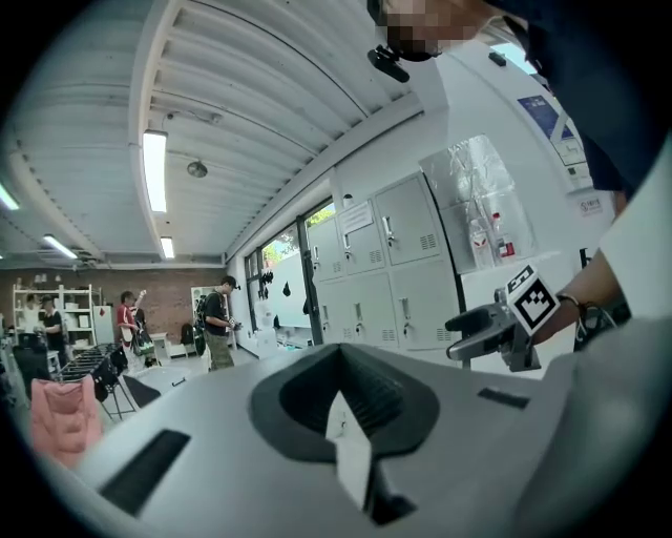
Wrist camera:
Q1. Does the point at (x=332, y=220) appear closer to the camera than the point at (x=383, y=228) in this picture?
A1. no

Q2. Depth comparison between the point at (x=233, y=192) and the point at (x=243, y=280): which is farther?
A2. point at (x=243, y=280)

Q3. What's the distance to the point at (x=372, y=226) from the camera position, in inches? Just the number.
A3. 34.9

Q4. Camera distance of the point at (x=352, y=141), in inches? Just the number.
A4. 53.5

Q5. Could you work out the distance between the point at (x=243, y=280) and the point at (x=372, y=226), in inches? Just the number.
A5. 156.5

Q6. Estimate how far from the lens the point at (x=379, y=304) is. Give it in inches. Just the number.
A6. 33.6

